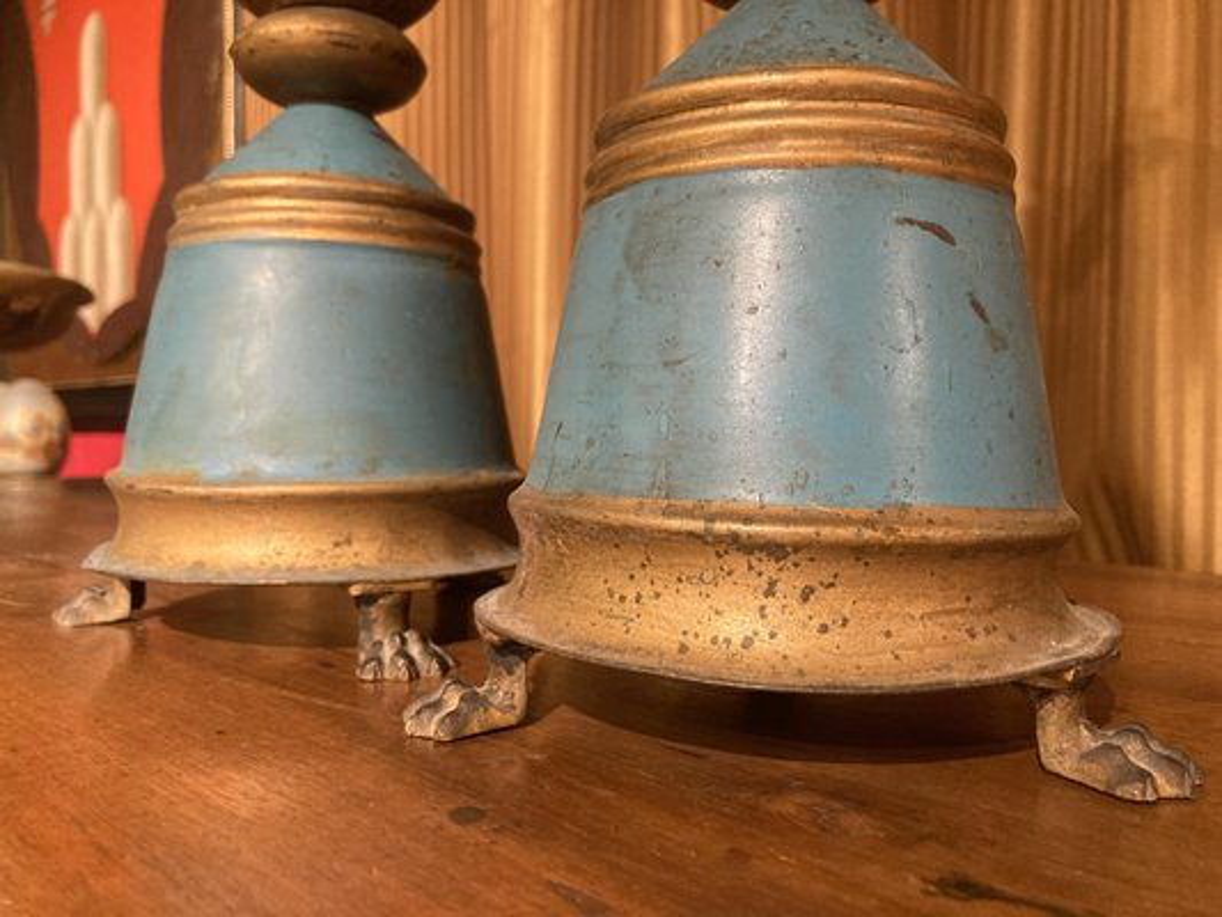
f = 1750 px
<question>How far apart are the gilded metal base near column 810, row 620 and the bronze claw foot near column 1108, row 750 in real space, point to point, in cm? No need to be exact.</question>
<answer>Roughly 7 cm.</answer>
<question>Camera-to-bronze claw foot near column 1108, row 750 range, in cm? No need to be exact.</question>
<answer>Roughly 37 cm.</answer>
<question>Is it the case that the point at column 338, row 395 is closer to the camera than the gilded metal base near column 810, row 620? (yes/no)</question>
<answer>No.</answer>
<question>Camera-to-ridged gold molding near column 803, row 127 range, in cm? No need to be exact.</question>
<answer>Roughly 39 cm.</answer>
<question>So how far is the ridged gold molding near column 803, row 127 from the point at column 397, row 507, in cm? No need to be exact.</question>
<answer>Roughly 17 cm.</answer>
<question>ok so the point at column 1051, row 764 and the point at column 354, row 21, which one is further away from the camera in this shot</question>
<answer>The point at column 354, row 21.</answer>
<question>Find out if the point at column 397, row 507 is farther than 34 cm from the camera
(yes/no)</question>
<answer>Yes.</answer>
